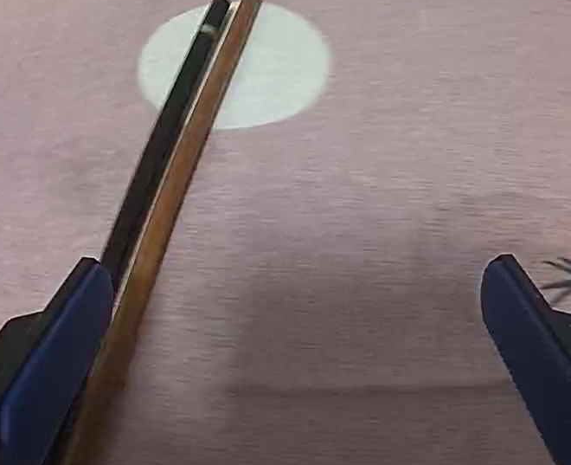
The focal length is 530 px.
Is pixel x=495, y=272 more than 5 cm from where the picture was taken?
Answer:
yes
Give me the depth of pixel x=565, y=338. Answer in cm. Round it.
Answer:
The depth is 8 cm.
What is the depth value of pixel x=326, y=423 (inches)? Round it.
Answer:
It's about 5 in away.
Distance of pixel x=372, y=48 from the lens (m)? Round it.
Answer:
It's 0.19 m away.
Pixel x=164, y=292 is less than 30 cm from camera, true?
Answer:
yes
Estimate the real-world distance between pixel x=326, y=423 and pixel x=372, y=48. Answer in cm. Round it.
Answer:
About 14 cm, straight-line.
